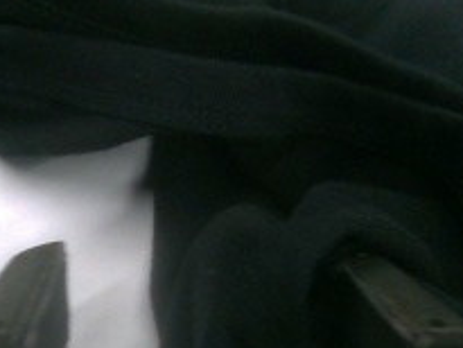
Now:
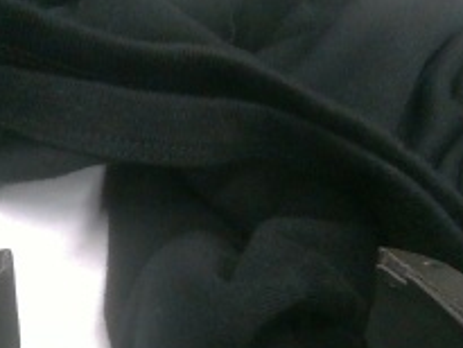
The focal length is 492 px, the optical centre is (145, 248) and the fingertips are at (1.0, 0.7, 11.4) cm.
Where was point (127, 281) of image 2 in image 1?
[173, 262]
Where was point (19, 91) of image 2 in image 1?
[74, 59]
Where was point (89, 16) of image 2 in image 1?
out of view
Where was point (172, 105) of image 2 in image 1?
[234, 72]
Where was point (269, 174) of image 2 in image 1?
[324, 151]
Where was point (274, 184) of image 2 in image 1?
[330, 166]
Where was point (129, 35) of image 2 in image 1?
out of view
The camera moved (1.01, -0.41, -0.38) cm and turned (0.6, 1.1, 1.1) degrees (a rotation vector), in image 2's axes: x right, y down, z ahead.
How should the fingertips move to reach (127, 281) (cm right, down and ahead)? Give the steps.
Match in image 1: (173, 262)
Lens distortion: small
Corrected for the turn = (173, 262) rotated by (-0.6, -1.1, -1.1) degrees = (164, 267)
Disparity in x = 164 − 127 = 37 px
Pixels from centre = 164 − 145 = 19 px
Depth = (focal length × move right − pixels from centre × move ahead) ÷ disparity = (492 × 1.01 − 19 × (-0.38)) ÷ 37 = (496.92 − (-7.22)) ÷ 37 = 504.14 ÷ 37 = 13.6 cm
Right of the camera = (x − centre x) × depth ÷ focal length = (127 − 145) × 13.6 ÷ 492 = -0.5 cm
Down from the camera = (y − centre y) × depth ÷ focal length = (281 − 248) × 13.6 ÷ 492 = 0.9 cm
From the fingertips = (right, down, depth) − fingertips = (-0.5, 0.9, 13.6) − (1.0, 0.7, 11.4) = (-1.5, 0.2, 2.2) cm
Between the fingers? no
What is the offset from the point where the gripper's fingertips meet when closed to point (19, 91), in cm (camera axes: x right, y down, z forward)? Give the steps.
Match in image 1: (74, 59)
Lens distortion: small
Corrected for the turn = (74, 59) rotated by (-0.6, -1.1, -1.1) degrees = (61, 66)
Disparity in x = 61 − 19 = 42 px
Pixels from centre = 61 − 145 = -84 px
Depth = (focal length × move right − pixels from centre × move ahead) ÷ disparity = (492 × 1.01 − (-84) × (-0.38)) ÷ 42 = (496.92 − 31.92) ÷ 42 = 465 ÷ 42 = 11.1 cm
Right of the camera = (x − centre x) × depth ÷ focal length = (19 − 145) × 11.1 ÷ 492 = -2.8 cm
Down from the camera = (y − centre y) × depth ÷ focal length = (91 − 248) × 11.1 ÷ 492 = -3.5 cm
From the fingertips = (right, down, depth) − fingertips = (-2.8, -3.5, 11.1) − (1.0, 0.7, 11.4) = (-3.8, -4.2, -0.3) cm
Between the fingers? no
